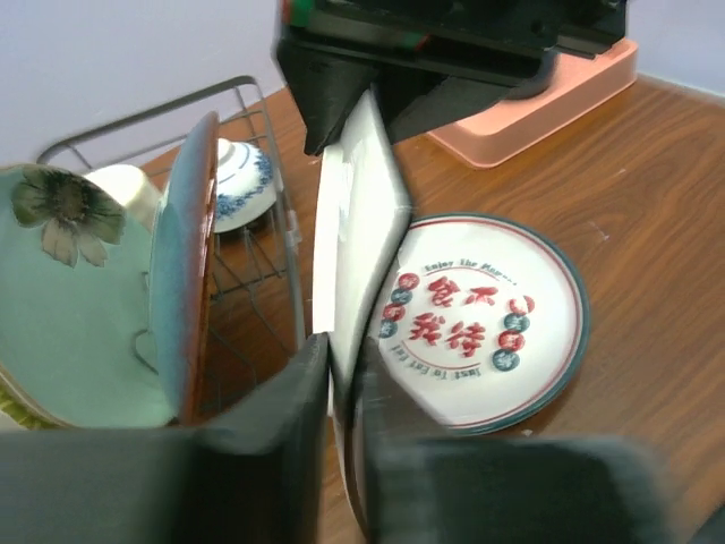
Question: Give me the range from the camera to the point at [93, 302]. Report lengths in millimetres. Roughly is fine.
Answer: Approximately 310 mm.

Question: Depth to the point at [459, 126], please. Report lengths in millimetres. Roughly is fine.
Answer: 457 mm, roughly.

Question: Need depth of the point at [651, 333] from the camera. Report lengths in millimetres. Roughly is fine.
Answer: Somewhere near 307 mm.

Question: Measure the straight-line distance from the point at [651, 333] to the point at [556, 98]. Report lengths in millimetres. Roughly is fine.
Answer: Around 265 mm.

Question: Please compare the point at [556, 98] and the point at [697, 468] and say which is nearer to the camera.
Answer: The point at [697, 468] is the nearer one.

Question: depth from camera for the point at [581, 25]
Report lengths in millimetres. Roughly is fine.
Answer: It's roughly 97 mm from the lens.

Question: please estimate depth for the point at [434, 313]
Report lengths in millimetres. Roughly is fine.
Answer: Roughly 355 mm from the viewpoint.

